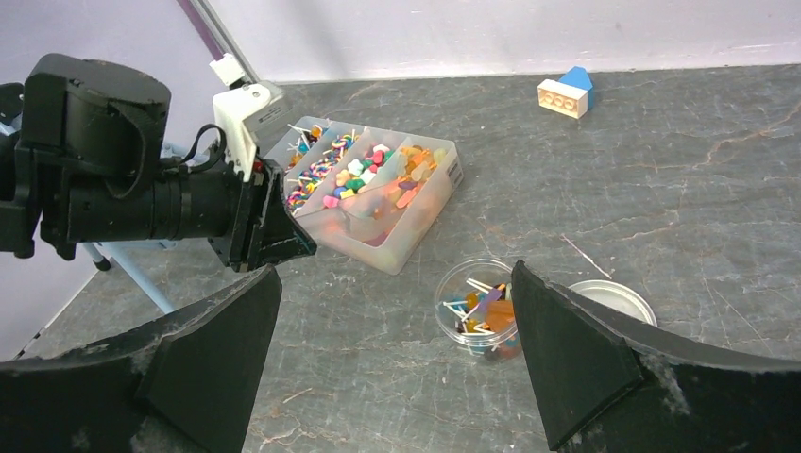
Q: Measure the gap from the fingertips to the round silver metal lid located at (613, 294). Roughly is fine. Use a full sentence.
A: The gap between the jaw tips and the round silver metal lid located at (613, 294) is about 30 centimetres.
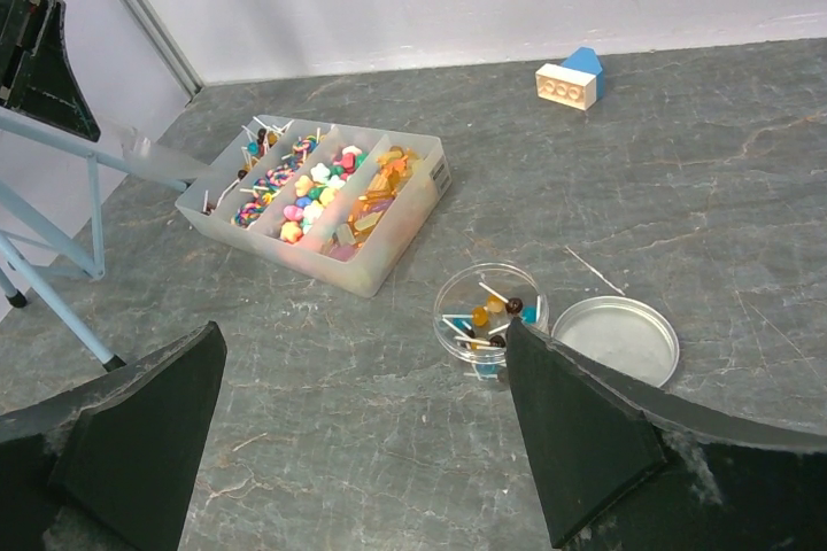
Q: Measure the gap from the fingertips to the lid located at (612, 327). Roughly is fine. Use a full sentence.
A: The gap between the jaw tips and the lid located at (612, 327) is about 30 centimetres.
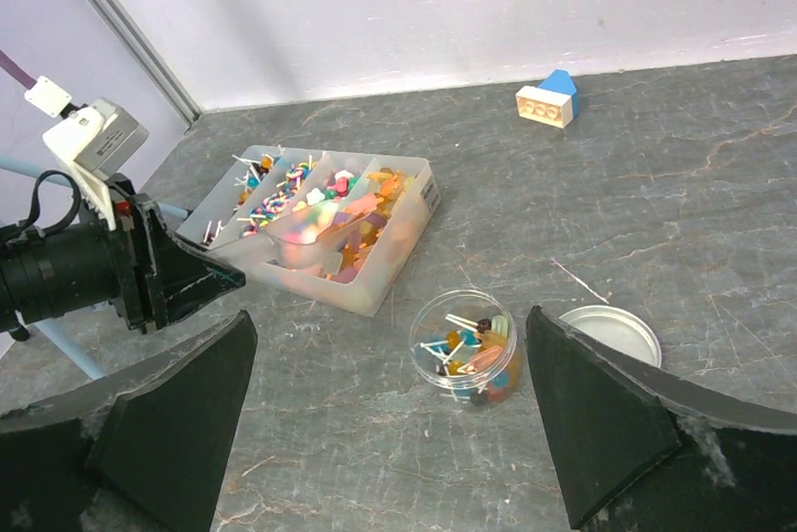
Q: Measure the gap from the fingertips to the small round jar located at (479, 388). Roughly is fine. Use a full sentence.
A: The gap between the jaw tips and the small round jar located at (479, 388) is about 25 centimetres.
